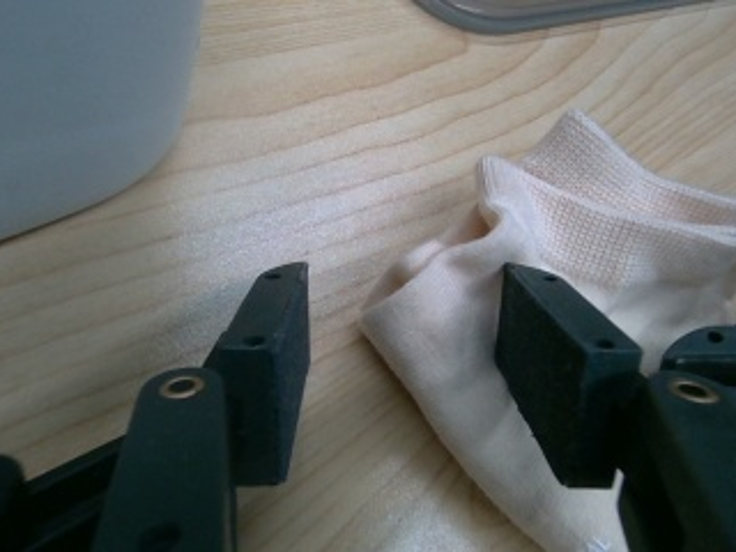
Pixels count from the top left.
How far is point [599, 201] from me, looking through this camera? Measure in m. roughly 0.112 m
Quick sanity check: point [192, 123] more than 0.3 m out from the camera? nope
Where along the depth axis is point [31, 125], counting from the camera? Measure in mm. roughly 71 mm
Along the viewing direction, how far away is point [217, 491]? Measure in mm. roughly 49 mm
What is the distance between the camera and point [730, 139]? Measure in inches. roughly 8.8 in
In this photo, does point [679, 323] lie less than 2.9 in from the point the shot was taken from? nope
